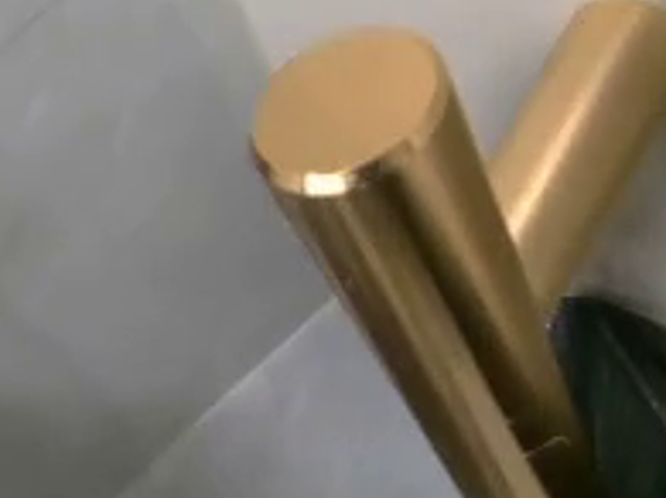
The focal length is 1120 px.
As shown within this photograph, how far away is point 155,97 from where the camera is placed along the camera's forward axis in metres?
0.685

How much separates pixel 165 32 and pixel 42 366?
9.38 inches

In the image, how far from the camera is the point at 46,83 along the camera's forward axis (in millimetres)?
634

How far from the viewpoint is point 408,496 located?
78.4 centimetres

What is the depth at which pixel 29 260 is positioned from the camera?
688 millimetres

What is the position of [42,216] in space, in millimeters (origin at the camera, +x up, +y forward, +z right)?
(22, 678, -179)

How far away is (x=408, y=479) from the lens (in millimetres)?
791

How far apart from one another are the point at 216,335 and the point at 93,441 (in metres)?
0.119

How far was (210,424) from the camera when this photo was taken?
34.05 inches

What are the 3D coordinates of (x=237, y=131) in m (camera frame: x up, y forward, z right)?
(0.075, 0.734, -0.064)

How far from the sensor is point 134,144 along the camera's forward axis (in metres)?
0.693

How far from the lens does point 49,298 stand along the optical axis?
713 mm
